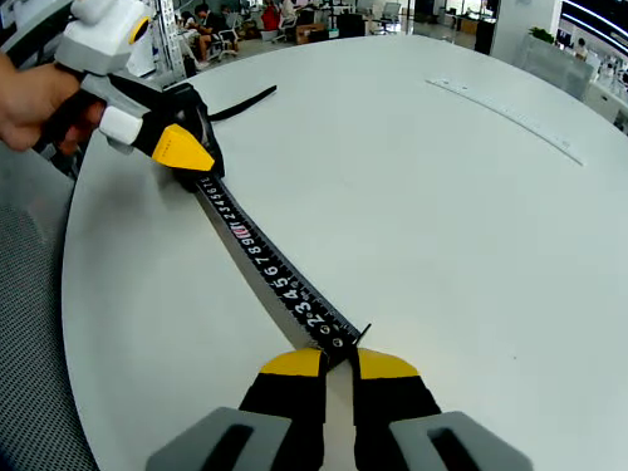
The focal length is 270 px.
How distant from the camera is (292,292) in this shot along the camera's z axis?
14.2cm

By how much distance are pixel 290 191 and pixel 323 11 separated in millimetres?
5247

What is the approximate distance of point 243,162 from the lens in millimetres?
240

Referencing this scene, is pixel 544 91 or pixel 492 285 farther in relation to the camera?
pixel 544 91

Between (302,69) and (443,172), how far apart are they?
36.7 cm

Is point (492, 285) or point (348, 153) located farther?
point (348, 153)

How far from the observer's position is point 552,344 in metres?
0.105

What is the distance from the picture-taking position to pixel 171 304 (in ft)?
0.498

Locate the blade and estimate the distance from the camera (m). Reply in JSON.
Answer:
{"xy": [268, 266], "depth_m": 0.155}

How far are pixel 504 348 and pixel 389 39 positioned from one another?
2.996 ft

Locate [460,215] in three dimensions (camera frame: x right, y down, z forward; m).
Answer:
(0.110, -0.015, 0.178)

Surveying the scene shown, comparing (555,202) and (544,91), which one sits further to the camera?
(544,91)

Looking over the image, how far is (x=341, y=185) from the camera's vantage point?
0.683ft

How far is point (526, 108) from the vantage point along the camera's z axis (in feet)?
1.050

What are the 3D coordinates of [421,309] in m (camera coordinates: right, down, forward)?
(0.060, 0.042, 0.137)

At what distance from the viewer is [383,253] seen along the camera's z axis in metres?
0.164

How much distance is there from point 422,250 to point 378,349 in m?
0.072

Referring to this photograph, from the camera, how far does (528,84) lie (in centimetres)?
43.3
